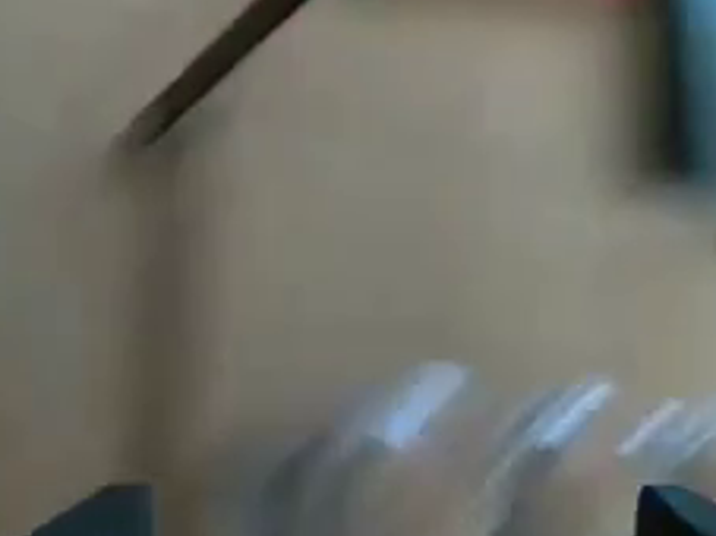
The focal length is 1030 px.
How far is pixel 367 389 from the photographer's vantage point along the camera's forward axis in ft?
0.828

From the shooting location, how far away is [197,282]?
0.766ft

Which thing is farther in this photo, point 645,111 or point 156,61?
point 645,111

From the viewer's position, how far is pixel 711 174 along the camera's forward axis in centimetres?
39.5

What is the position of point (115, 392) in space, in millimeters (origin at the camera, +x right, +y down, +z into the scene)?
(-63, 33, 262)

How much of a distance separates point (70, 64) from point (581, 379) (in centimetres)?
16.6

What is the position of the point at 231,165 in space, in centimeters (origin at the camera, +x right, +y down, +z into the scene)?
(-3.7, -2.9, 29.8)

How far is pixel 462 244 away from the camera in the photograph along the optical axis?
28.0 centimetres

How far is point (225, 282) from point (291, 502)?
5.3 cm

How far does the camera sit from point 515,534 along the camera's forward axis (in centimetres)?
26.8

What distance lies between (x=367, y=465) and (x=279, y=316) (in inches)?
1.66

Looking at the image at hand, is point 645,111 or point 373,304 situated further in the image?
point 645,111

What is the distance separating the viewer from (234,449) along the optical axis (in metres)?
0.229

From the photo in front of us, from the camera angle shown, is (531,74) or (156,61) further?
(531,74)

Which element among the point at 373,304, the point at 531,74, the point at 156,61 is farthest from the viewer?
the point at 531,74

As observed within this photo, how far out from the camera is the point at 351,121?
1.075 ft

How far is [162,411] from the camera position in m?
0.268

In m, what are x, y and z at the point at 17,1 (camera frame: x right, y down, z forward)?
(-0.091, -0.070, 0.274)

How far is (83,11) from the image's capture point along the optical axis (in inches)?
11.20

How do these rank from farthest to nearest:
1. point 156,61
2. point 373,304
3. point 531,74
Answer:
point 531,74
point 156,61
point 373,304

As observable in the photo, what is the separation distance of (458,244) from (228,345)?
0.250ft

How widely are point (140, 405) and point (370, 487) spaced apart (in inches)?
2.58

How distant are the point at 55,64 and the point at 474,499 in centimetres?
16.0
